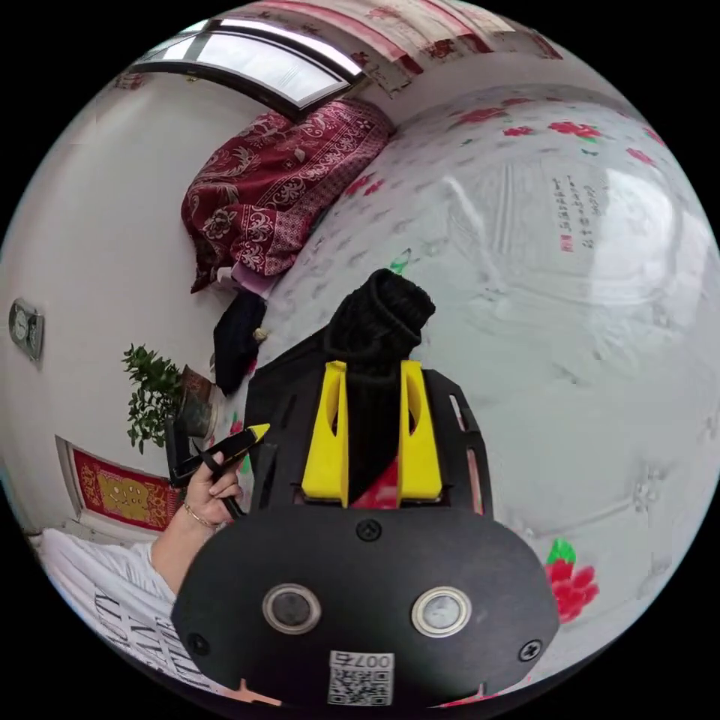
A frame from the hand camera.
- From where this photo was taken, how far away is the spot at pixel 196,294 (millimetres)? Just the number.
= 951
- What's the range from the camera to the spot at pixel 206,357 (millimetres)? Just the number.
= 1076
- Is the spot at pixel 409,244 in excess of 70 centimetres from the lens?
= No.
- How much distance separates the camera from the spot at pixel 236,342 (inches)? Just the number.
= 24.5
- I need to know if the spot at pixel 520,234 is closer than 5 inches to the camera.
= No.
